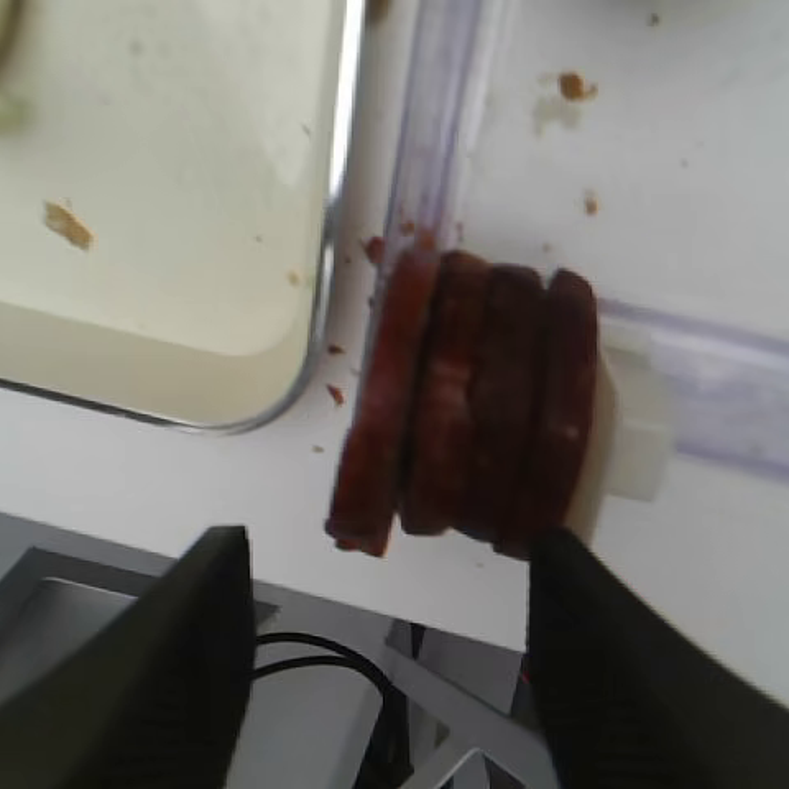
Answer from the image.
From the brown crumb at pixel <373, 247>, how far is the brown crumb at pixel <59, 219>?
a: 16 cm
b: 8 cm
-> b
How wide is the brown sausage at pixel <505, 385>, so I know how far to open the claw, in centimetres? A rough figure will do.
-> 1 cm
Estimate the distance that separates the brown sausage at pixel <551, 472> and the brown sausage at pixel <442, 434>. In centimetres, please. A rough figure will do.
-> 2 cm
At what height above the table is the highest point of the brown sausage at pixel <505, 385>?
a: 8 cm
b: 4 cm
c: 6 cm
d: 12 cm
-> c
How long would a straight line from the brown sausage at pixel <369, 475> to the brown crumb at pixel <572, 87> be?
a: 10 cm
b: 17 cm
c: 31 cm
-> a
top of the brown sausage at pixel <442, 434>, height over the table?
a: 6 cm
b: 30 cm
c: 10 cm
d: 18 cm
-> a
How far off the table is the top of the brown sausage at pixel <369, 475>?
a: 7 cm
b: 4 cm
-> a
